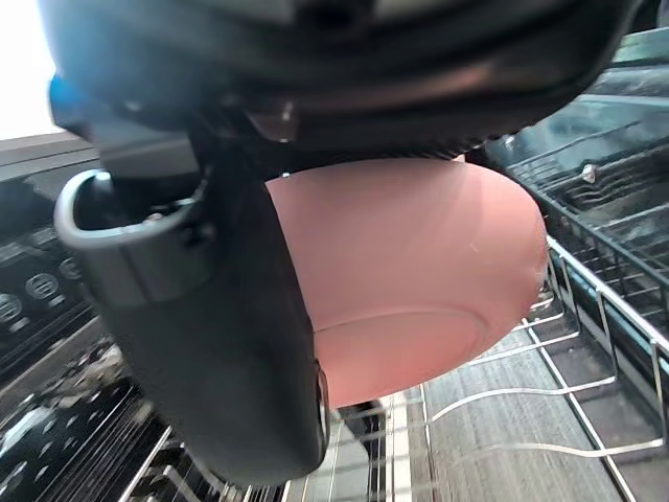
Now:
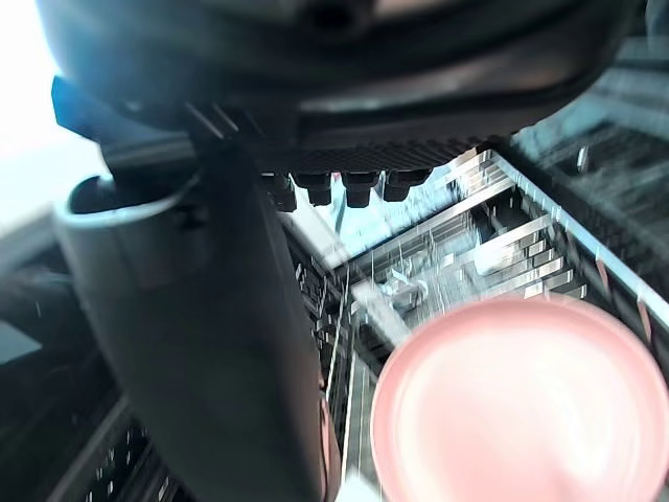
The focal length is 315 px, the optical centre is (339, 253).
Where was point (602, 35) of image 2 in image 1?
on the gripper
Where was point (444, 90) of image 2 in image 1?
on the gripper
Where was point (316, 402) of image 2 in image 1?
on the gripper
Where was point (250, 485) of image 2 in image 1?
on the gripper
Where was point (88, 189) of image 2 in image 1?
on the gripper
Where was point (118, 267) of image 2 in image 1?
on the gripper
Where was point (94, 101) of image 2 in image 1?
on the gripper
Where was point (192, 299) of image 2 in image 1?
on the gripper
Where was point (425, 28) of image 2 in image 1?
on the gripper
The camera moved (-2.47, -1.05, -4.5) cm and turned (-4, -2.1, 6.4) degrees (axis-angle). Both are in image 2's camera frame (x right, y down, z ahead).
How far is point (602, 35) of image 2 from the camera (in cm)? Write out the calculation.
Same point in image 1: it moves with the camera, so can't triangulate
Estimated depth ≈ 3.8 cm
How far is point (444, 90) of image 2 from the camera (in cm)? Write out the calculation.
Same point in image 1: it moves with the camera, so can't triangulate
Estimated depth ≈ 5.0 cm
